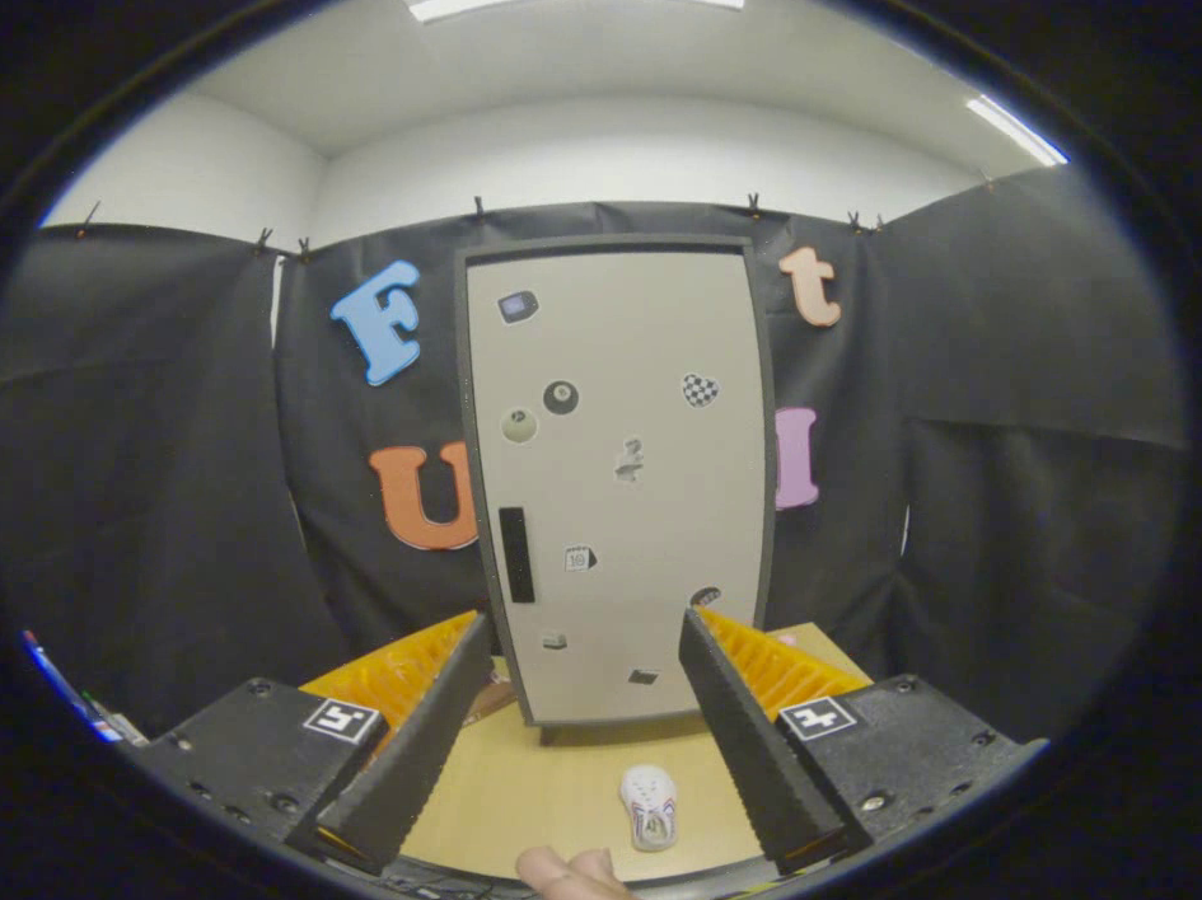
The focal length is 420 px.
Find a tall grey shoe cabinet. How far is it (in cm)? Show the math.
Location: (621, 490)
Opposite edges: (473, 495), (767, 462)
Size in the image = sqrt((767 - 473)^2 + (495 - 462)^2) = 296 px
True size ≈ 38.5 cm
Depth = focal length * true size / size in the image = 420 * 38.5 / 296 = 54.6 cm
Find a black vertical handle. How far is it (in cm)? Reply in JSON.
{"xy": [515, 556], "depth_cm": 53.7}
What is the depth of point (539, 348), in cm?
48.9
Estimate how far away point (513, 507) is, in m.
0.524
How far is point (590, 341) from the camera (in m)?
0.486
